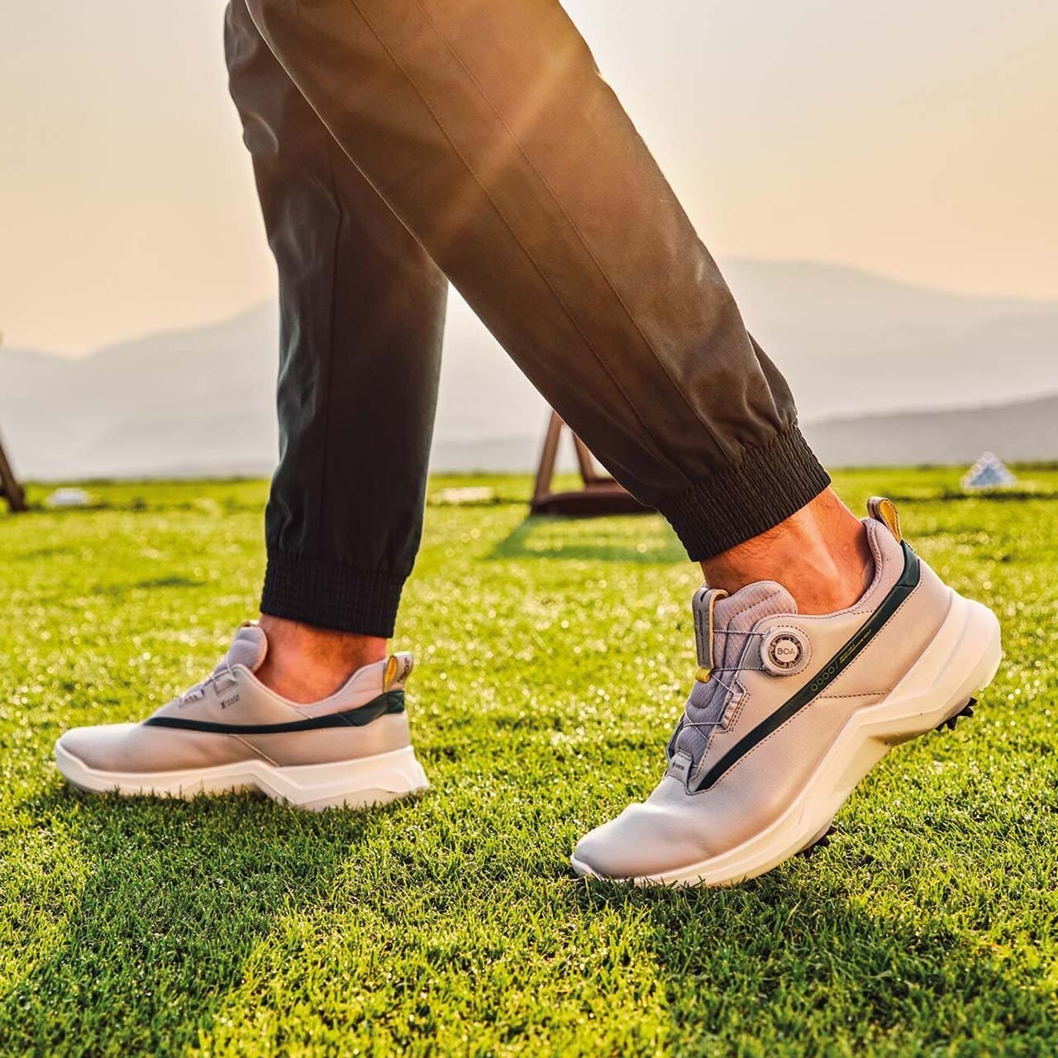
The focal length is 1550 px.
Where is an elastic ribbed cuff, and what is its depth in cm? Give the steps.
Pixel: (747, 495)
Edge pixels: (677, 536), (815, 457)
Span in the image = √((815 - 677)² + (536 - 457)²) = 159 px
Real span ≈ 9.6 cm
Depth = focal length · real span / span in the image = 1550 · 9.6 / 159 = 93.6 cm
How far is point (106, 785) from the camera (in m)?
1.173
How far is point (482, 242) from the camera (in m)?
0.915
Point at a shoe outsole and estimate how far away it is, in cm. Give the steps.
Pixel: (264, 781)
Edge pixels: (64, 778), (426, 781)
Span in the image = √((426 - 64)² + (781 - 778)²) = 362 px
Real span ≈ 26.9 cm
Depth = focal length · real span / span in the image = 1550 · 26.9 / 362 = 115.2 cm
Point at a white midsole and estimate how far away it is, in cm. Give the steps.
Pixel: (861, 747)
Edge pixels: (636, 884), (998, 626)
Span in the image = √((998 - 636)² + (884 - 626)²) = 445 px
Real span ≈ 27.8 cm
Depth = focal length · real span / span in the image = 1550 · 27.8 / 445 = 96.8 cm
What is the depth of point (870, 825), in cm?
101.9
